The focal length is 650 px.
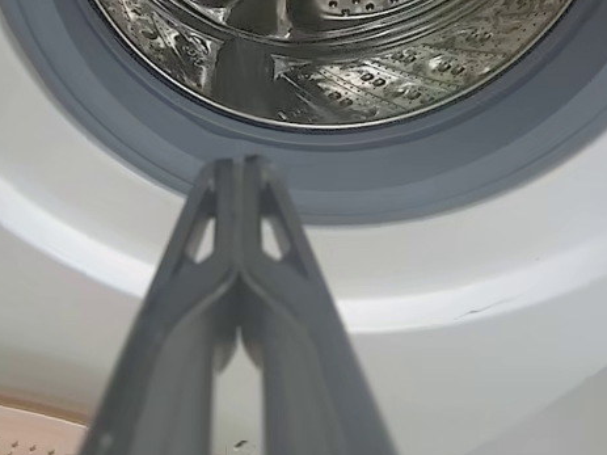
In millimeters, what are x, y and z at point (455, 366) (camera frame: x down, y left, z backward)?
(95, -103, -470)

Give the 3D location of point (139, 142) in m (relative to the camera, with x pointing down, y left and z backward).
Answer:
(-0.048, 0.095, -0.362)

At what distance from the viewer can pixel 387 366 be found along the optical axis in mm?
472

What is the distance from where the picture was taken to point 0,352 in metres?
0.477

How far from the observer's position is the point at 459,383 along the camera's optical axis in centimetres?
48.5

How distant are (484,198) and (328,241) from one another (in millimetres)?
98

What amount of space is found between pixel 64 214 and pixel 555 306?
31.1cm

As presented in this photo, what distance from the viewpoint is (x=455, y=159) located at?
0.381 metres

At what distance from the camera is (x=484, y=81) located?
40.7cm

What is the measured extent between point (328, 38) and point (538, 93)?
40.9cm

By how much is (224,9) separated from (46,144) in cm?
40.2

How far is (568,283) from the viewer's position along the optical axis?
41.0 centimetres

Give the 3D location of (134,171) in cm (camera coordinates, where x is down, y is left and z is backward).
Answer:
(-3.3, 10.2, -37.9)

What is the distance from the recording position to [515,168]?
0.368 m

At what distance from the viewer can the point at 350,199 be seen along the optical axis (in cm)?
38.8

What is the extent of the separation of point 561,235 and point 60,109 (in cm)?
30.5

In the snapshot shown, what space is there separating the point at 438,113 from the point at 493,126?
47 mm

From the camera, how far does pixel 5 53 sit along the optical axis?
32.2 centimetres
